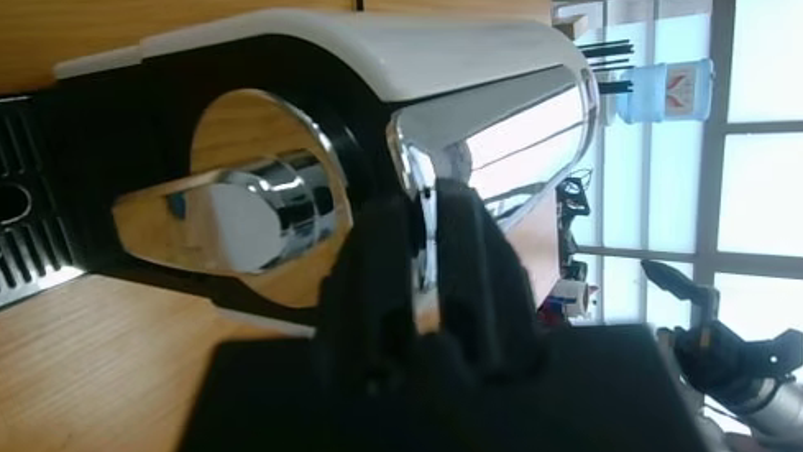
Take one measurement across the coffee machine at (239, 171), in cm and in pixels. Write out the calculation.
Physical span ≈ 10.2 cm
Edges: (239, 17), (239, 311)
Apparent span = 311 − 17 = 294 px
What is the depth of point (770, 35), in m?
2.093
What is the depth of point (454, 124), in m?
0.136
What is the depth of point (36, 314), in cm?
23.6
